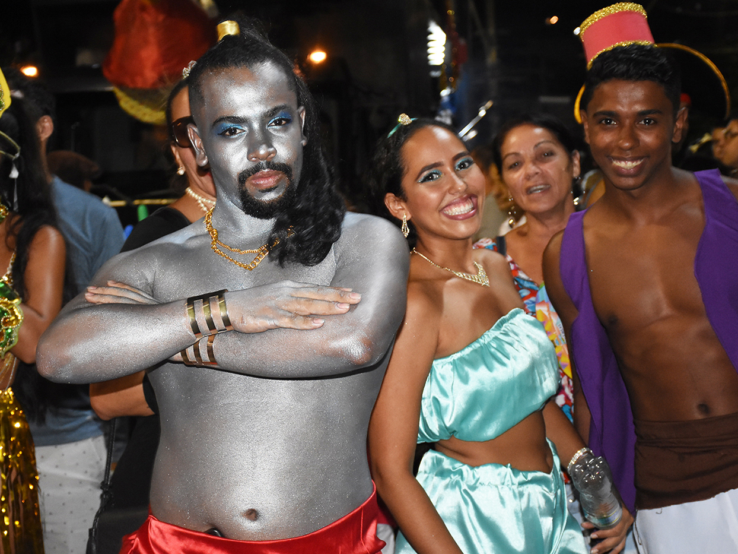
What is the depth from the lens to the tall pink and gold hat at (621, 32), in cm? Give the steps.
Opposite edges: (582, 44), (646, 18)
Actual span across the view: about 26.1 cm
Apparent span = sqrt((646 - 582)^2 + (44 - 18)^2) = 69 px
Focal length: about 690 px
Depth = focal length * actual span / apparent span = 690 * 26.1 / 69 = 261.0 cm
